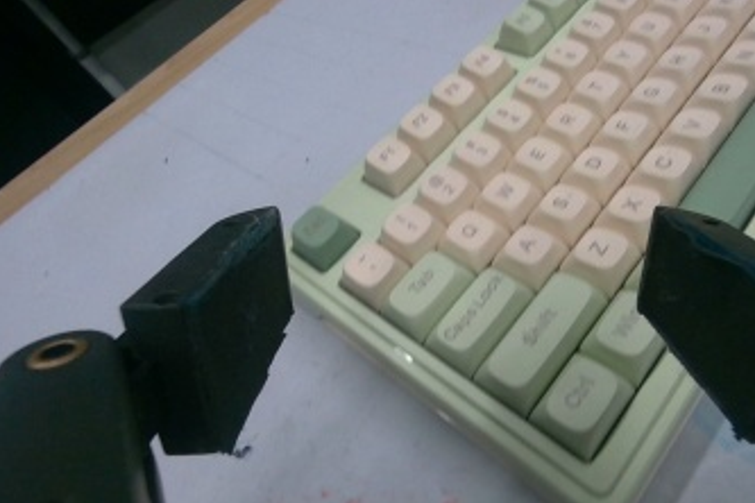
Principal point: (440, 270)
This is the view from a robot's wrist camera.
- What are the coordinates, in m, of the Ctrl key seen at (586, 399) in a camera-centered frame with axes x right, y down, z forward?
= (0.036, 0.032, 0.121)
